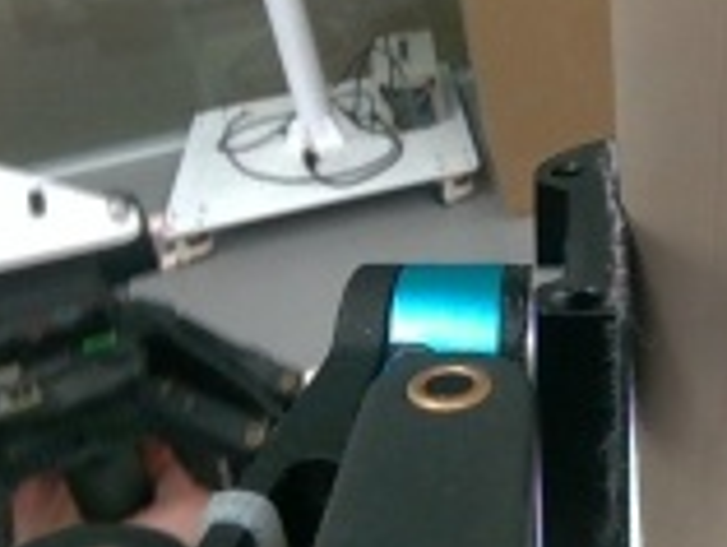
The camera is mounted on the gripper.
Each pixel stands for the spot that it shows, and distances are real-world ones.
distance from point (x=446, y=159) to point (x=377, y=11): 0.62 m
distance from point (x=331, y=48) to point (x=358, y=85): 0.18 m
distance from point (x=20, y=48) to point (x=692, y=146): 2.83 m
point (x=261, y=25) camera distance: 2.71 m
